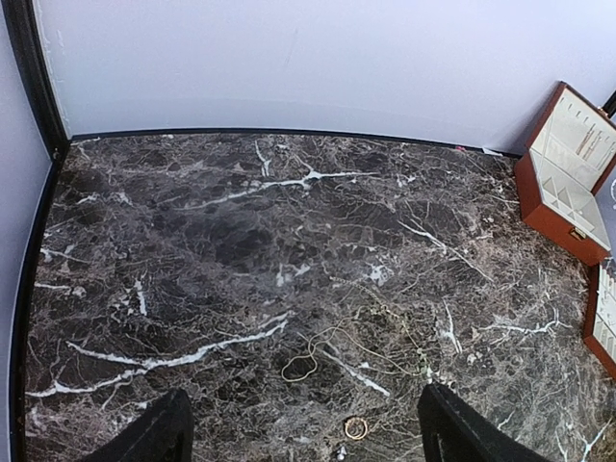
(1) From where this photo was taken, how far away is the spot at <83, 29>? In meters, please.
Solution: 0.299 meters
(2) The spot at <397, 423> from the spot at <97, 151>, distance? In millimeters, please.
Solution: 503 millimeters
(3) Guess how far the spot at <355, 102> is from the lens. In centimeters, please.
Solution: 49.7 centimeters
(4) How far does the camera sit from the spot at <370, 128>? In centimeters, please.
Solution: 54.5 centimeters
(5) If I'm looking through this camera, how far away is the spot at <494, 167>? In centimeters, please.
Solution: 58.9 centimeters
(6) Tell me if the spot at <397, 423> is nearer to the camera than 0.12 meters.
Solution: Nope
